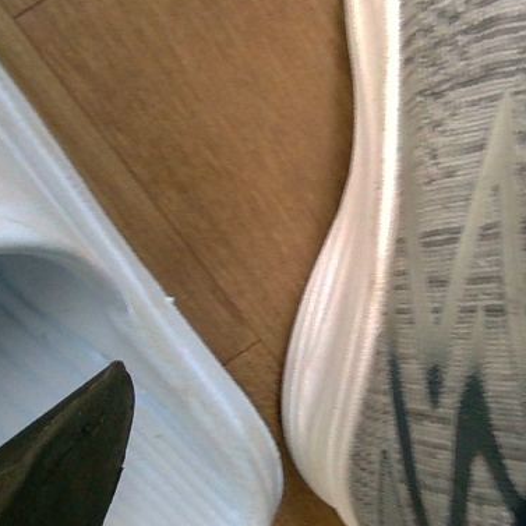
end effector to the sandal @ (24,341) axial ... 0.03 m
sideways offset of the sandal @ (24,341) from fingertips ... left: 0.08 m
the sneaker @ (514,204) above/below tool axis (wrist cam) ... up: 0.03 m
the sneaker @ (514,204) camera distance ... 0.09 m
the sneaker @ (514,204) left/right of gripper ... right
